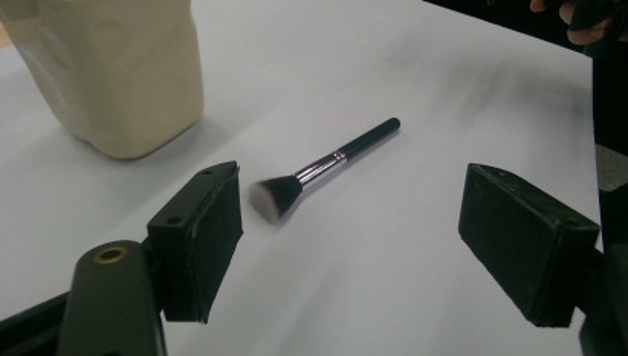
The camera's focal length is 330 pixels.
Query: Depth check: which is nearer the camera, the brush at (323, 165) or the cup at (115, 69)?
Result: the cup
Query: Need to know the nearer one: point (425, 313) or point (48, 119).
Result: point (425, 313)
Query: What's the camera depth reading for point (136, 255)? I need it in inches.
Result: 2.7 inches
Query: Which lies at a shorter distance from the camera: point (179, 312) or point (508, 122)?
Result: point (179, 312)
